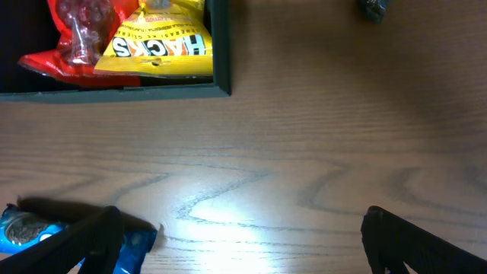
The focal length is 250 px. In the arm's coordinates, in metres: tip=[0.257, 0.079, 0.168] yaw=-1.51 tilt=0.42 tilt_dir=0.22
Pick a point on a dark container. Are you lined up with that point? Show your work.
Dark container: pixel (31, 34)
Going straight down, the gripper lands at: (253, 164)
Error right in the picture ≈ -0.222 m
Error up in the picture ≈ 0.132 m
Picture right, in the arm's axes = (cos(yaw), sin(yaw)) = (cos(-1.51), sin(-1.51)) = (0.061, -0.998)
Picture up, in the arm's axes = (-sin(yaw), cos(yaw)) = (0.998, 0.061)
Move = error right * picture right + error up * picture up = -0.222 * (0.061, -0.998) + 0.132 * (0.998, 0.061) = (0.118, 0.230) m
Goal = tip + move = (0.257, 0.079) + (0.118, 0.230) = (0.375, 0.309) m
Distance to move = sqrt(0.118^2 + 0.230^2) = 0.259 m
Lined up (within 0.02 m)? 0.259 >= 0.02, so no
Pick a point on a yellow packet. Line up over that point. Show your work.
Yellow packet: pixel (161, 44)
Going straight down, the gripper lands at: (253, 164)
Error right in the picture ≈ -0.083 m
Error up in the picture ≈ 0.114 m
Picture right, in the arm's axes = (cos(yaw), sin(yaw)) = (cos(-1.51), sin(-1.51)) = (0.061, -0.998)
Picture up, in the arm's axes = (-sin(yaw), cos(yaw)) = (0.998, 0.061)
Move = error right * picture right + error up * picture up = -0.083 * (0.061, -0.998) + 0.114 * (0.998, 0.061) = (0.109, 0.090) m
Goal = tip + move = (0.257, 0.079) + (0.109, 0.090) = (0.366, 0.169) m
Distance to move = sqrt(0.109^2 + 0.090^2) = 0.141 m
Already lined up (within 0.02 m)? 0.141 >= 0.02, so no
